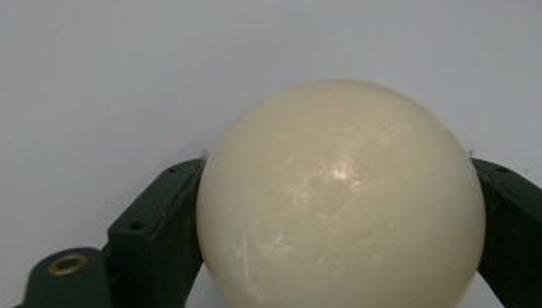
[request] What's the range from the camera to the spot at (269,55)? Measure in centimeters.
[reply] Roughly 17.5 centimeters.
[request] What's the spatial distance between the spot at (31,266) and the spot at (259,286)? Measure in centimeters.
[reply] Looks like 10.6 centimeters.
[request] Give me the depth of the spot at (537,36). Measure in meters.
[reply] Looks like 0.173 meters.
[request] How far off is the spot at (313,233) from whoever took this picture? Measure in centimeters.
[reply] 6.8 centimeters or so.
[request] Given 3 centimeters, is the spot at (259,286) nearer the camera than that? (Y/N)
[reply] N
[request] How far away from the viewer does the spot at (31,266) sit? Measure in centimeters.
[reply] Its depth is about 13.4 centimeters.
